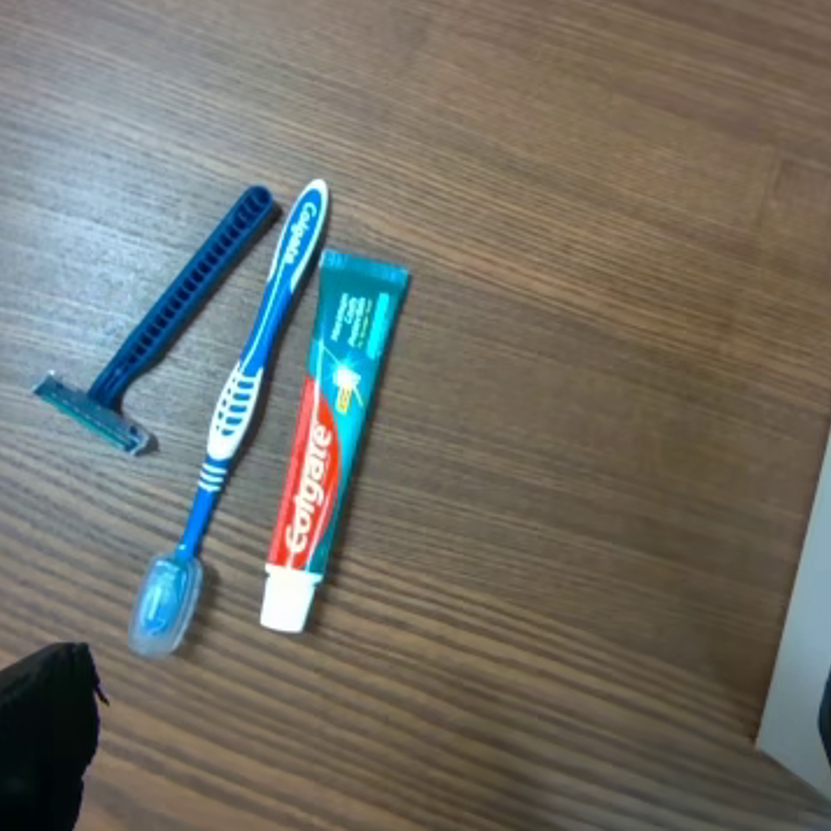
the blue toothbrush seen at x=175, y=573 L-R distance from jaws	left: 0.104 meters
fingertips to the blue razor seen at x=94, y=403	0.230 meters
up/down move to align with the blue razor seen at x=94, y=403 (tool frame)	down: 0.047 meters
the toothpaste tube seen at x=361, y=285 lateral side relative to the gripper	left
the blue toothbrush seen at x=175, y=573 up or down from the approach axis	down
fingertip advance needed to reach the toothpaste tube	0.216 meters
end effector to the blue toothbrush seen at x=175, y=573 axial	0.148 meters
